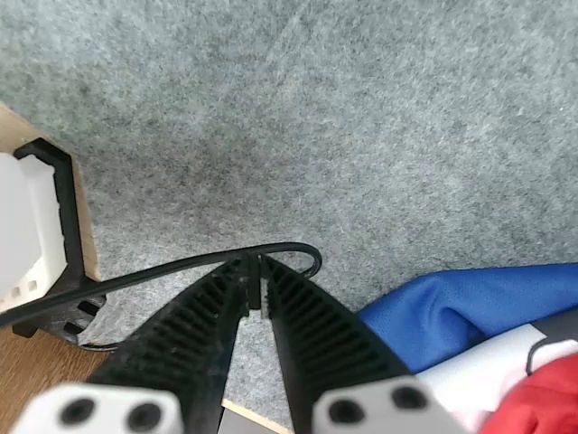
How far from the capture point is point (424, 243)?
17.7 centimetres

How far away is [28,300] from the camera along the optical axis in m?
0.174

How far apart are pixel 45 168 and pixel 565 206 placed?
0.686 ft

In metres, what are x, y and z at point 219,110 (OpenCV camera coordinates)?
(-0.023, -0.037, 0.150)

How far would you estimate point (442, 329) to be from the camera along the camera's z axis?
7.22 inches

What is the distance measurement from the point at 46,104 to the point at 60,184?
3.4cm

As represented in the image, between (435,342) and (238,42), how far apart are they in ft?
0.492

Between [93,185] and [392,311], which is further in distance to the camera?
[392,311]

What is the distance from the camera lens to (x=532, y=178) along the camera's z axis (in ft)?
0.537

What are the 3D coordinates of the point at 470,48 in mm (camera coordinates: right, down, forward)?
(64, -56, 142)

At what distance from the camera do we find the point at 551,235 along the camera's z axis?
0.576 ft

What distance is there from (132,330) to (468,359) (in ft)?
0.526

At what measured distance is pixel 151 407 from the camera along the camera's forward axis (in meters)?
0.074

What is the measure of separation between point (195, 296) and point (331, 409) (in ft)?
0.158

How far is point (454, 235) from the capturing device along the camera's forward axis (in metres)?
0.175

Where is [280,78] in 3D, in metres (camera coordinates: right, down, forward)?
(-0.001, -0.047, 0.145)

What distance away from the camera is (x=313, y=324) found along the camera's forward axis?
0.334 ft

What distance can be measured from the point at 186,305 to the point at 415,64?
111mm

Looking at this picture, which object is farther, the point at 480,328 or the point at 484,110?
the point at 480,328

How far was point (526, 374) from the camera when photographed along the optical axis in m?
0.156

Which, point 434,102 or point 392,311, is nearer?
point 434,102
